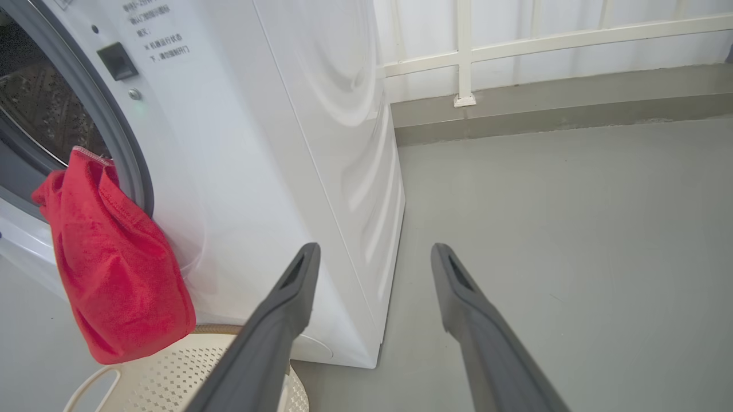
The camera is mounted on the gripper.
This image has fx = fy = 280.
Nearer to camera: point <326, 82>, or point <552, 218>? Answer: Point <326, 82>
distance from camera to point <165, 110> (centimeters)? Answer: Approximately 18.3 cm
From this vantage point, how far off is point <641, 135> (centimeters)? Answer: Approximately 71.9 cm
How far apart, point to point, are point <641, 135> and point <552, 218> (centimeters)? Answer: Approximately 42.4 cm
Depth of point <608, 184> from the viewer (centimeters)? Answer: Approximately 61.7 cm
